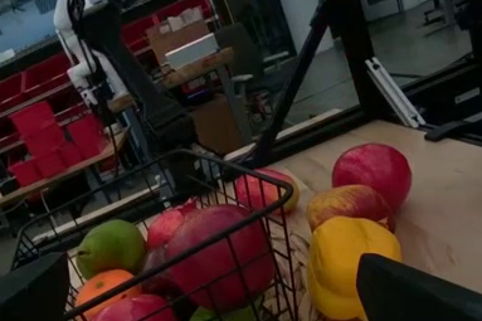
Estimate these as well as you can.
Input: If you push the red pomegranate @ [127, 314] sideways from its right side, as seen from the camera, does it move toward the gripper or away from the gripper?
a) away from the gripper b) toward the gripper
Output: a
Input: If the gripper and the green pear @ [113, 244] were listed in the camera's left-to-right order, would the green pear come last?
a) no b) yes
Output: a
Input: After rotating the image 180 degrees, would the green pear be shown higher than the red pomegranate?
a) no b) yes
Output: a
Input: Reading the image from its top edge downward, does the red pomegranate come before the green pear?
a) yes b) no
Output: b
